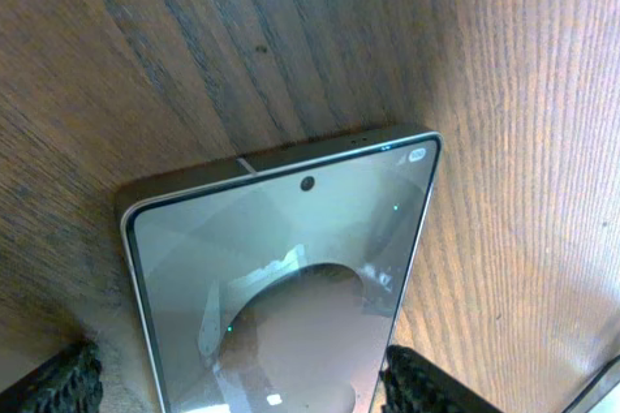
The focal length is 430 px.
- end-effector offset to the phone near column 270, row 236: 0.5 cm right / 2.7 cm up / 1.3 cm forward
